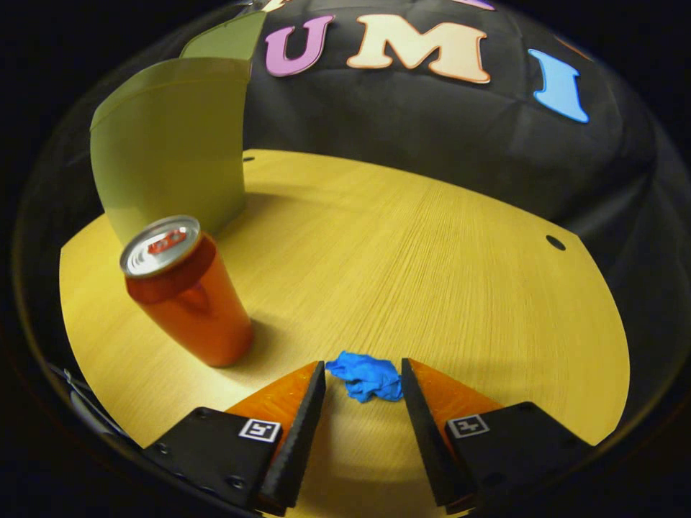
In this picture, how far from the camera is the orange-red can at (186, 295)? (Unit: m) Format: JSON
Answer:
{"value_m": 0.10}
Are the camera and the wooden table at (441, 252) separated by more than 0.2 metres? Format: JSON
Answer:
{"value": true}
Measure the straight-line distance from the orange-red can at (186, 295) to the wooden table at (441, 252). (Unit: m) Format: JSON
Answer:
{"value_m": 0.27}
